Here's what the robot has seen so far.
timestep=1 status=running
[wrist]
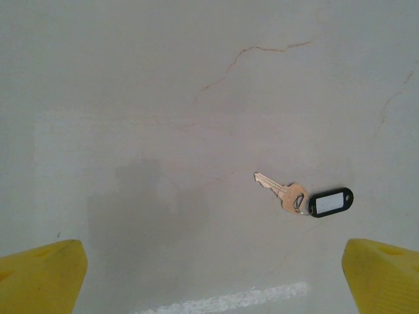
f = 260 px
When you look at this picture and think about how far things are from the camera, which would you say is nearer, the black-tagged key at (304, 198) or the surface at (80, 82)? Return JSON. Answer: {"estimate": "surface at (80, 82)"}
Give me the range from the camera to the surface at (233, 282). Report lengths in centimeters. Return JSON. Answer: {"estimate_cm": 20.4}
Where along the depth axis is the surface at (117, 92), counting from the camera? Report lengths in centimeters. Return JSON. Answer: {"estimate_cm": 18.9}
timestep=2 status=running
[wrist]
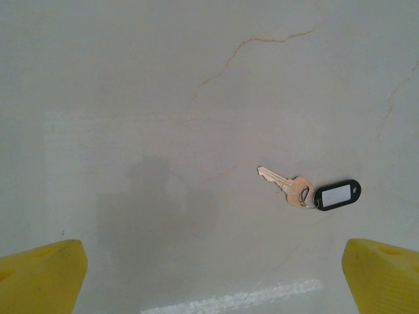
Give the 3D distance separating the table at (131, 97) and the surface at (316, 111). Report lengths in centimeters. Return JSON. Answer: {"estimate_cm": 15.5}
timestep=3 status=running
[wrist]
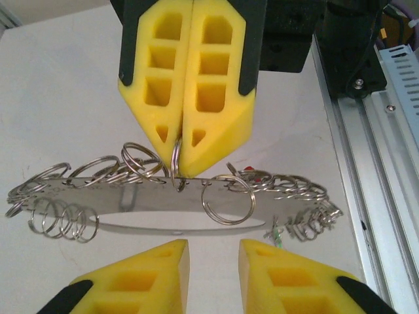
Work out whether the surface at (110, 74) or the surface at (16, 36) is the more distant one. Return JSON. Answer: {"estimate": "surface at (16, 36)"}
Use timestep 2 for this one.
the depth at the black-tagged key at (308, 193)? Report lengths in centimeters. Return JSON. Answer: {"estimate_cm": 21.8}
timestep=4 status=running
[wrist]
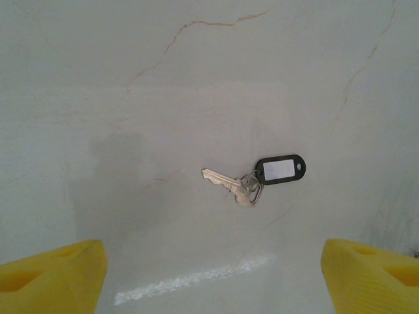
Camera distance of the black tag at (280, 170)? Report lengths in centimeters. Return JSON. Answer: {"estimate_cm": 21.1}
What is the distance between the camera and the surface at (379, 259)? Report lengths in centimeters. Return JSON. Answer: {"estimate_cm": 7.3}
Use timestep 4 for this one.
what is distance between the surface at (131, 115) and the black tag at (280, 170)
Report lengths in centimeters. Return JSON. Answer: {"estimate_cm": 12.3}
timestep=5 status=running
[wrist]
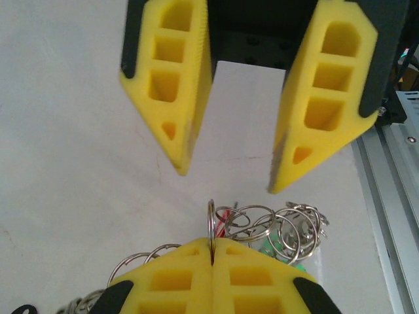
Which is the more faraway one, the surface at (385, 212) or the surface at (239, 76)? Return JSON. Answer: {"estimate": "surface at (239, 76)"}
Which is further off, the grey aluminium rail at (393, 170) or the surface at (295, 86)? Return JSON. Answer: {"estimate": "grey aluminium rail at (393, 170)"}
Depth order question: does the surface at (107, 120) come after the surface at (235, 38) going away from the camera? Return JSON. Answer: {"estimate": true}
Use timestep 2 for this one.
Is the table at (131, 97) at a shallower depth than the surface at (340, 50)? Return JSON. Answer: {"estimate": true}
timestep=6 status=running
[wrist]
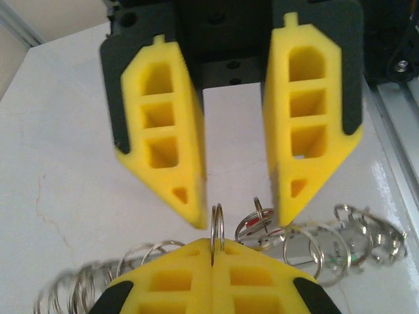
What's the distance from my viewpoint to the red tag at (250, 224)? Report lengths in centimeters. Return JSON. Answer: {"estimate_cm": 27.0}
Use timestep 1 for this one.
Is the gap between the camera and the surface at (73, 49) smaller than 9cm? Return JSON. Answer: {"estimate": false}
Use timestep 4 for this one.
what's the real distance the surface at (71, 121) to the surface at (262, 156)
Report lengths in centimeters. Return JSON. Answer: {"estimate_cm": 14.0}
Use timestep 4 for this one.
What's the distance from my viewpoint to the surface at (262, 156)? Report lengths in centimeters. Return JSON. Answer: {"estimate_cm": 20.8}
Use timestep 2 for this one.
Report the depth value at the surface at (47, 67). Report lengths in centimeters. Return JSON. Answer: {"estimate_cm": 17.9}
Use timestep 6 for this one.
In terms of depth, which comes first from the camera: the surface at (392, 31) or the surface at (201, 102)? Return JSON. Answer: {"estimate": "surface at (201, 102)"}
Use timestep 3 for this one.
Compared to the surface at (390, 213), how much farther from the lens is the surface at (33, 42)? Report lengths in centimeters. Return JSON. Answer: {"estimate_cm": 31.7}
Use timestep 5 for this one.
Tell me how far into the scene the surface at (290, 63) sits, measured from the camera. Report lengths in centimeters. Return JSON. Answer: {"estimate_cm": 13.3}
